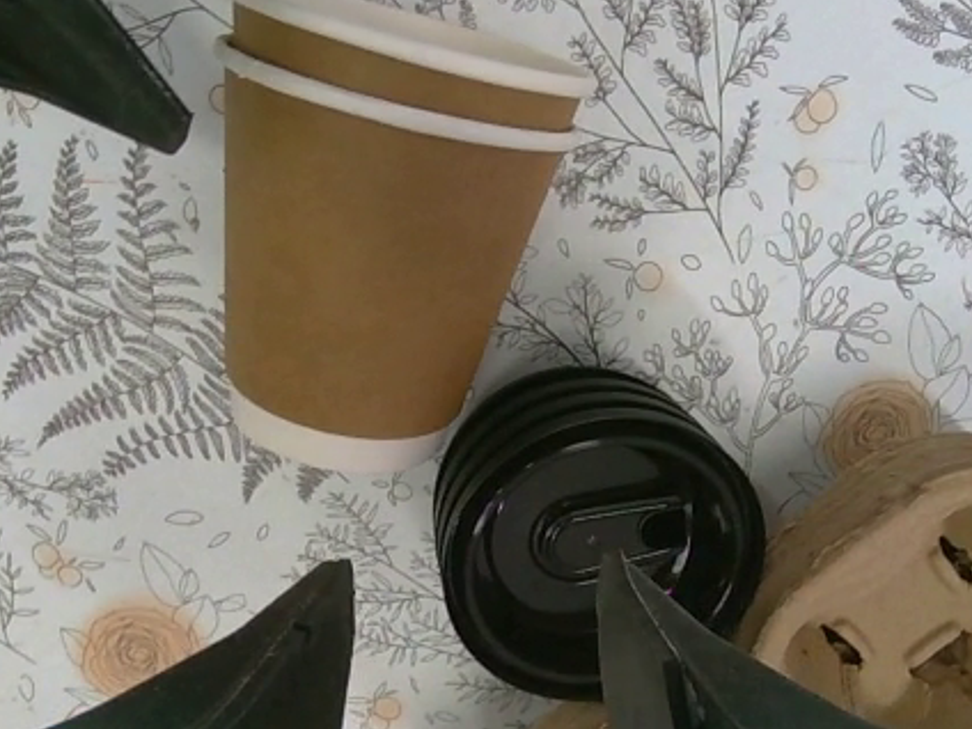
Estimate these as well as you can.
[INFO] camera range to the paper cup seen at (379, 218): 8 inches.
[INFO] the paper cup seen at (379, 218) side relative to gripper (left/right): Left.
